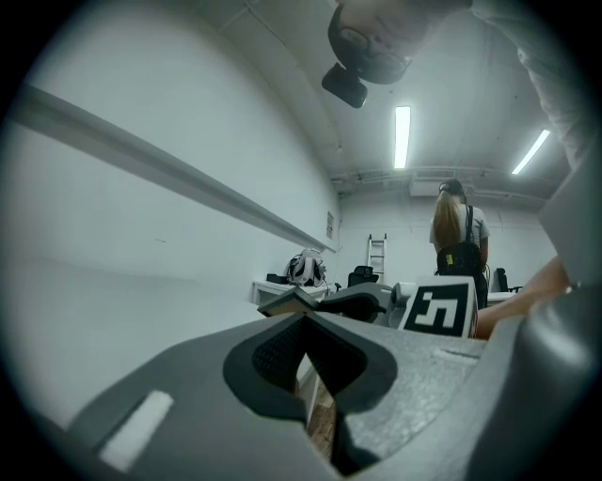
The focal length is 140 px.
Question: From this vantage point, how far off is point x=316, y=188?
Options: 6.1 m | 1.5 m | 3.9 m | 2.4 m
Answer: 2.4 m

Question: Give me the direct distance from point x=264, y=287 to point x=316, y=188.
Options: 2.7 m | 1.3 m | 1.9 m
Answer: 1.9 m

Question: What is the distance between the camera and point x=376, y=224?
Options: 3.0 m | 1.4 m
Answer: 3.0 m

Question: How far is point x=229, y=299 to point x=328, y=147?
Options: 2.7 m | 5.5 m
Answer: 2.7 m

